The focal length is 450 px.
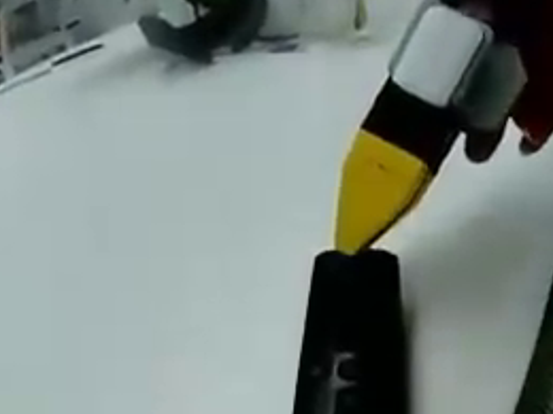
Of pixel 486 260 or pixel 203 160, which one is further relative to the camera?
pixel 203 160

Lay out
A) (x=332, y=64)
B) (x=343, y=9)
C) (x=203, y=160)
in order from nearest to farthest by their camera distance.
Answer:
(x=203, y=160) → (x=332, y=64) → (x=343, y=9)

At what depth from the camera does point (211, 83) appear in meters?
0.478

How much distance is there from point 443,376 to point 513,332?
0.038 metres

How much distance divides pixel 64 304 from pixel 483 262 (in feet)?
0.693

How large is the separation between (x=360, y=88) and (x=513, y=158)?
176 millimetres

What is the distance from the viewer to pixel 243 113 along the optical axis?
38.8 centimetres

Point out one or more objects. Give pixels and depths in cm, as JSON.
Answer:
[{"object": "white table", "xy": [30, 353], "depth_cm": 19.0}]

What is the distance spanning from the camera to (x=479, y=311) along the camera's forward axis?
17.1 centimetres

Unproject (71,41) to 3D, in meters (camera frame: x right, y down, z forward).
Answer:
(-1.276, -1.088, 2.468)

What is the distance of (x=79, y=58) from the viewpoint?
830mm

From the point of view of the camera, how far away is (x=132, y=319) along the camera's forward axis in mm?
197

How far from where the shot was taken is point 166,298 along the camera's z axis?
20.6 cm

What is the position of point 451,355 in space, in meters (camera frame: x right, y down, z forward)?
(0.066, 0.055, 0.154)

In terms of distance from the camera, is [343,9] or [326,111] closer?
[326,111]

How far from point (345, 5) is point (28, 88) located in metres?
0.558

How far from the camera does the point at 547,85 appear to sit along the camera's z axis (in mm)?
170

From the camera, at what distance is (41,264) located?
24.9cm
